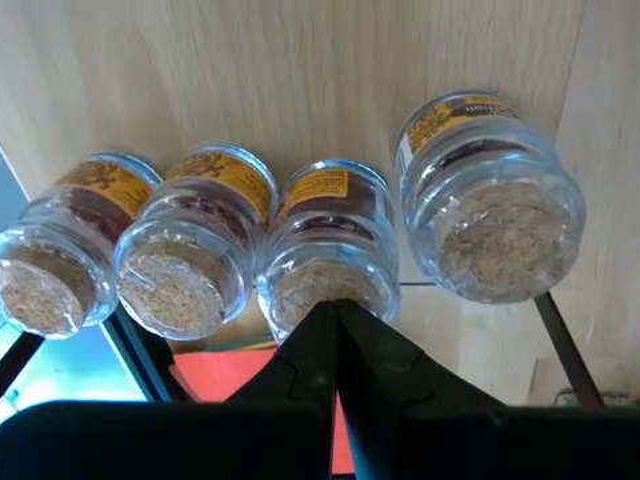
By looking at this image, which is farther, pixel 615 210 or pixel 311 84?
pixel 615 210

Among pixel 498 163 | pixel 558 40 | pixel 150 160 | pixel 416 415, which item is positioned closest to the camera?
pixel 416 415

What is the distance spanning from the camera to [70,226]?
124 mm

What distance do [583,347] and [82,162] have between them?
0.27 metres

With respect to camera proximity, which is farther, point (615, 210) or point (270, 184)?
point (615, 210)

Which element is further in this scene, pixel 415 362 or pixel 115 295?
pixel 115 295

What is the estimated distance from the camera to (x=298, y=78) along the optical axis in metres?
0.13

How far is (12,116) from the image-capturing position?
14.6 centimetres

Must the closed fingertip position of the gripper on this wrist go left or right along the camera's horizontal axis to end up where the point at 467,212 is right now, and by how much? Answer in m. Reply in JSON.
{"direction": "right", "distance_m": 0.029}

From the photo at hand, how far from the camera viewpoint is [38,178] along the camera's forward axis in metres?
0.16

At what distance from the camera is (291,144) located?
0.14 meters

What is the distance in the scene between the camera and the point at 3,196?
3.826ft

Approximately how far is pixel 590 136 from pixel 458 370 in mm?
151

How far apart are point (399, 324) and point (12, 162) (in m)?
0.20

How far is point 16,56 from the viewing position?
0.442 feet

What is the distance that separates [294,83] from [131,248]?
69 mm

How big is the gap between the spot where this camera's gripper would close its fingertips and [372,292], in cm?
1.2

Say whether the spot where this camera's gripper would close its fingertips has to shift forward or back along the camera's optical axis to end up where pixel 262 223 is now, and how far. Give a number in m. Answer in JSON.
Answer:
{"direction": "forward", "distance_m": 0.025}

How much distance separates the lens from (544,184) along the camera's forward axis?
0.313 feet

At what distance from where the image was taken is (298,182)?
14.2 centimetres

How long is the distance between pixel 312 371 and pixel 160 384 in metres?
0.23

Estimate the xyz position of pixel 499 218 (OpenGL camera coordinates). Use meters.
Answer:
(0.040, 0.005, -0.098)

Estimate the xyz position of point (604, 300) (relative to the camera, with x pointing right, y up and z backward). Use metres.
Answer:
(0.146, -0.031, -0.228)

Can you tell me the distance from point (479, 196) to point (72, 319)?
11.5 centimetres

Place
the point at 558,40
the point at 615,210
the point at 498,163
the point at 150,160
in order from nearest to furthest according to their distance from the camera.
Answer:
the point at 498,163 < the point at 558,40 < the point at 150,160 < the point at 615,210

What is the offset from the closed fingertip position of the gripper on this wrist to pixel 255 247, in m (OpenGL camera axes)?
(-0.024, 0.018, -0.019)

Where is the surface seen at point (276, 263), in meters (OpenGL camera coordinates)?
(-0.011, -0.006, -0.110)
